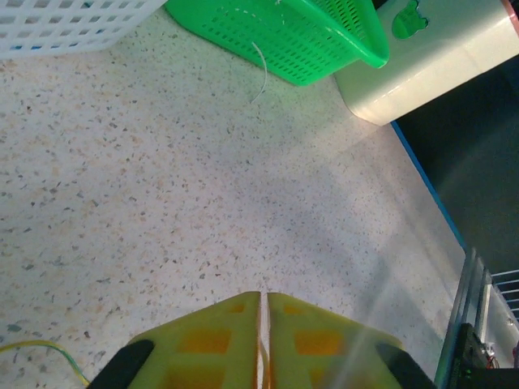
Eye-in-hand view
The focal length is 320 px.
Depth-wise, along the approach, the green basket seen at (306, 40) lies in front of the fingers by 25cm.
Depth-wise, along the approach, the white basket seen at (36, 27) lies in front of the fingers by 10cm.
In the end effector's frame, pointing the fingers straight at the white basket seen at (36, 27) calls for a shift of 11cm left and 8cm up.
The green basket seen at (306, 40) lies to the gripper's right.
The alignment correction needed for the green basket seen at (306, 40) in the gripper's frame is 4cm right and 7cm up.
